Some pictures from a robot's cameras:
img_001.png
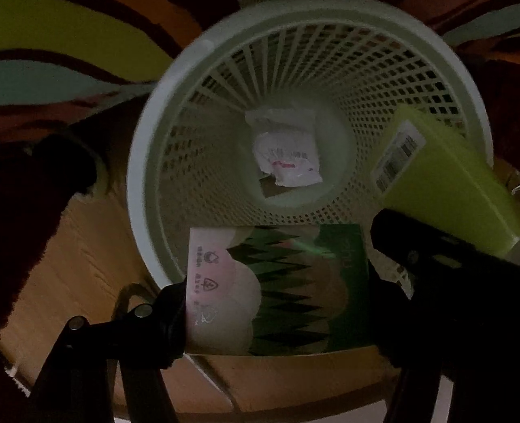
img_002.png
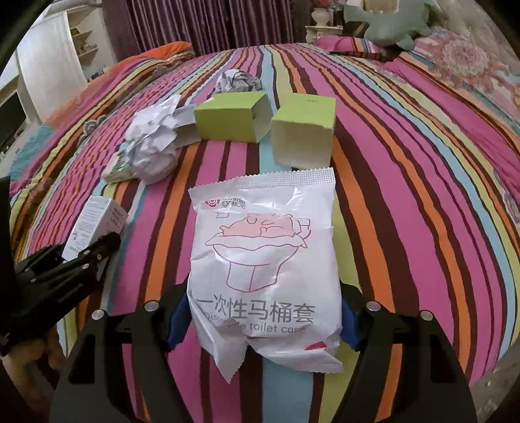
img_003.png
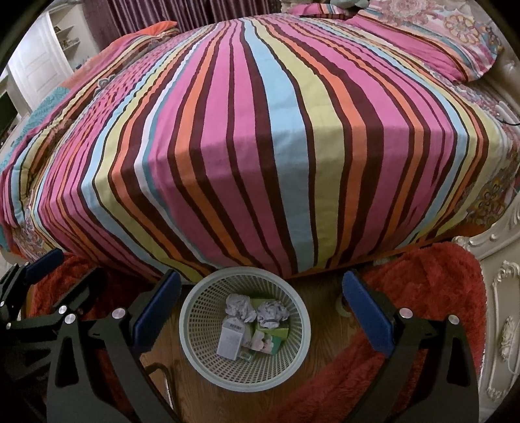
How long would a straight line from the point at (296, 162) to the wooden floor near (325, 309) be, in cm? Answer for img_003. 48.4 centimetres
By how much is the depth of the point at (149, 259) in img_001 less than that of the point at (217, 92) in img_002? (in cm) 14.7 centimetres
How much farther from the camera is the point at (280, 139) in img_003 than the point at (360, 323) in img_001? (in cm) 9.6 centimetres
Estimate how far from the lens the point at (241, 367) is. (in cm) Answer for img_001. 54.1 centimetres
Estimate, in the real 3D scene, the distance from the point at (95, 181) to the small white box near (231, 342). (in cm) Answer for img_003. 40.0 centimetres
